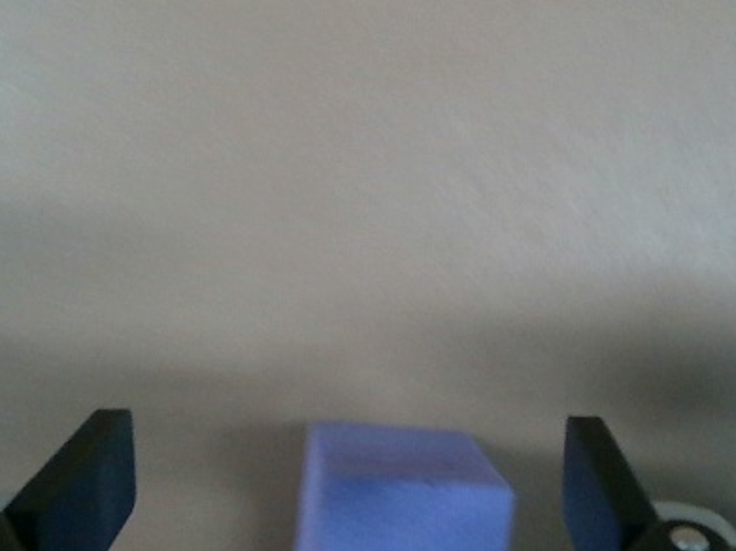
how far to the violet-blue cube from the fingertips
Answer: Roughly 2.2 inches.
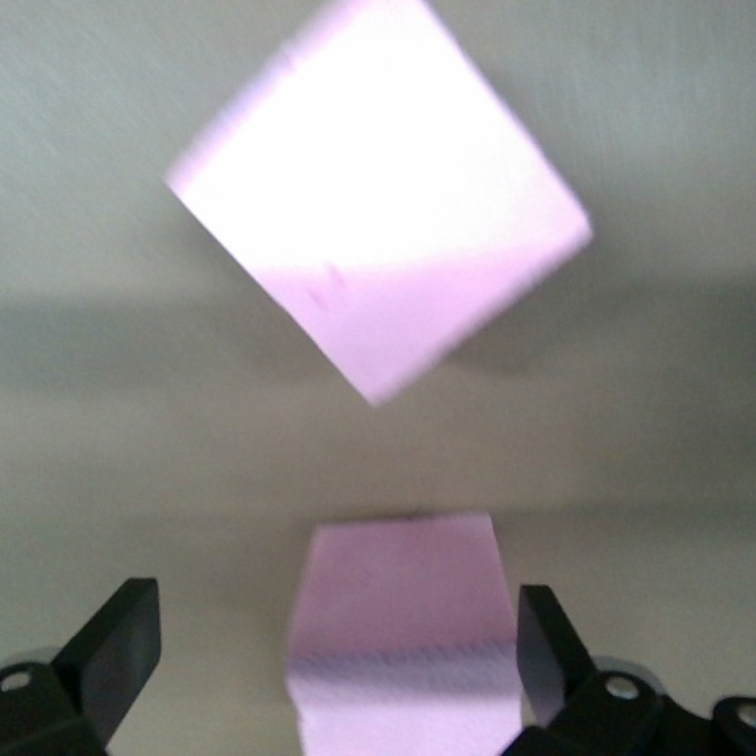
how far to the pink block at <370, 181> from the fingertips
Answer: Roughly 4.4 inches.
